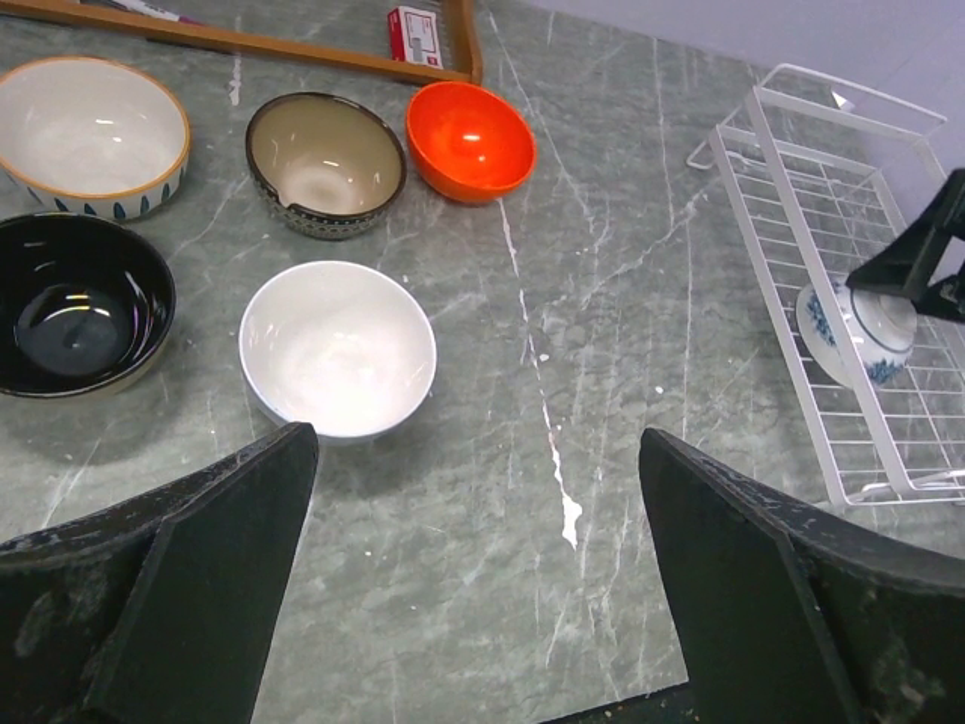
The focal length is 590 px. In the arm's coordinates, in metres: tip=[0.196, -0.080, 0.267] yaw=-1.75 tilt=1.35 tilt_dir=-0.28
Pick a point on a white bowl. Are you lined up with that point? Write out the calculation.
White bowl: pixel (336, 347)
Going straight down, the gripper lands at: (328, 566)
Offset right in the image ≈ -0.013 m
Offset up in the image ≈ 0.141 m
Image right, in the arm's axes = (cos(yaw), sin(yaw)) = (cos(-1.75), sin(-1.75)) = (-0.178, -0.984)
Image up, in the arm's axes = (-sin(yaw), cos(yaw)) = (0.984, -0.178)
Move = offset right · image right + offset up · image up = -0.013 · (-0.178, -0.984) + 0.141 · (0.984, -0.178) = (0.141, -0.012) m
Target = tip + move = (0.196, -0.080) + (0.141, -0.012) = (0.337, -0.092) m
Length of the move = √(0.141² + (-0.012)²) = 0.142 m
Lined up (within 0.02 m)? 0.142 ≥ 0.02, so no
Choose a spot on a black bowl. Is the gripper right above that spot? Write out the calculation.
Black bowl: pixel (70, 317)
Going straight down, the gripper lands at: (328, 566)
Offset right in the image ≈ -0.171 m
Offset up in the image ≈ 0.130 m
Image right, in the arm's axes = (cos(yaw), sin(yaw)) = (cos(-1.75), sin(-1.75)) = (-0.178, -0.984)
Image up, in the arm's axes = (-sin(yaw), cos(yaw)) = (0.984, -0.178)
Move = offset right · image right + offset up · image up = -0.171 · (-0.178, -0.984) + 0.130 · (0.984, -0.178) = (0.158, 0.145) m
Target = tip + move = (0.196, -0.080) + (0.158, 0.145) = (0.354, 0.065) m
Length of the move = √(0.158² + 0.145²) = 0.214 m
Lined up (within 0.02 m)? 0.214 ≥ 0.02, so no
